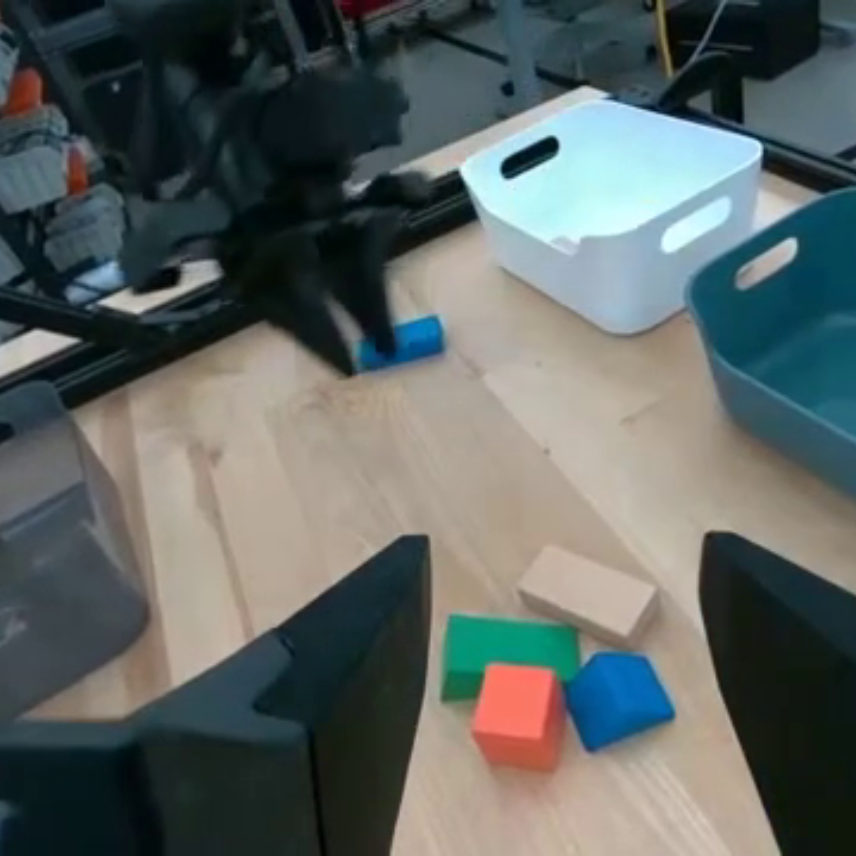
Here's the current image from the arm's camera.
Q: Is the red-orange cube at column 519, row 709 narrow enough to go between the gripper's fingers at their full opening of 20 millimetres? Return a boolean.
A: False
Q: Is the blue block at column 614, row 697 too wide to fit between gripper fingers opened all the way to 20 millimetres? Return a boolean.
A: True
Q: If the green block at column 488, row 640 had to go to where the red-orange cube at column 519, row 709 is, what would the move be in the camera's left/right, up/down and forward/back directions? I need it in mm.
A: 12 millimetres to the right, then 16 millimetres down, then 40 millimetres back.
Q: Relative to the green block at column 488, row 640, how far left/right, up/down and forward/back is the blue block at column 614, row 697, using the camera's directions? I need it in mm.
A: 50 millimetres to the right, then 13 millimetres down, then 36 millimetres back.
